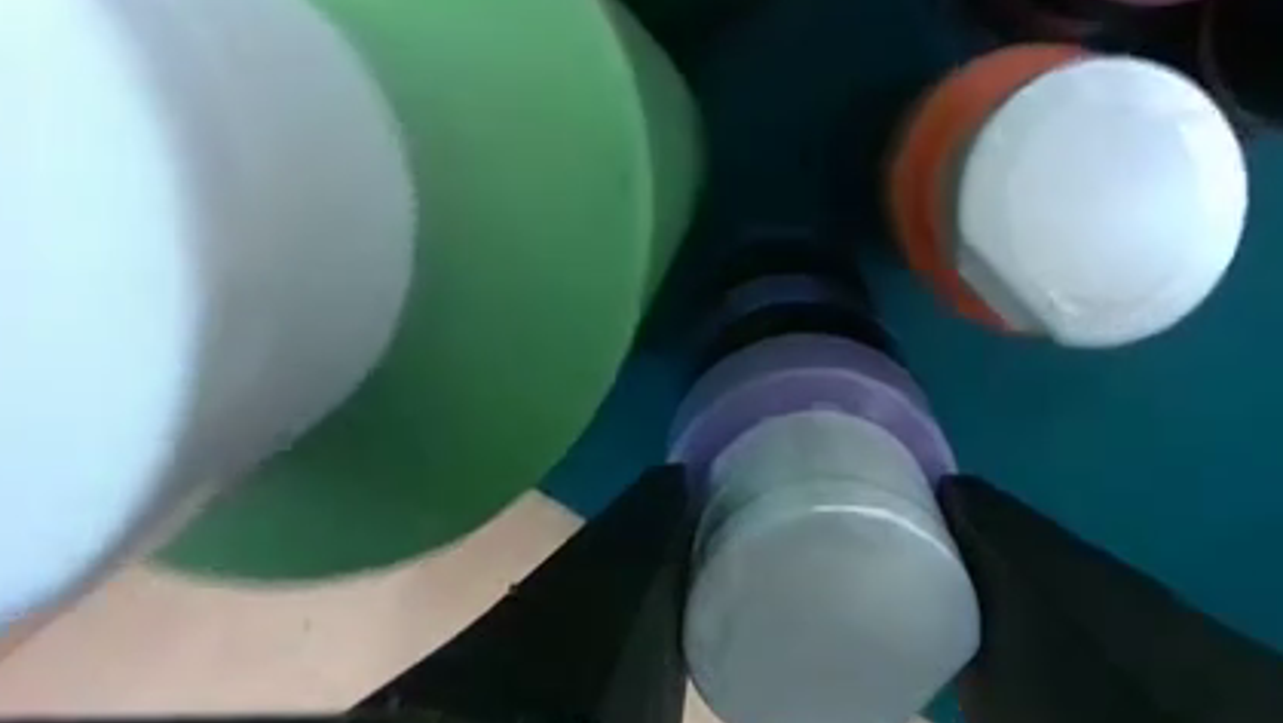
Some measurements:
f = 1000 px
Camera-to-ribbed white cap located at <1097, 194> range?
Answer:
90 mm
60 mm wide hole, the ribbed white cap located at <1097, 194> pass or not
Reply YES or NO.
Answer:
YES
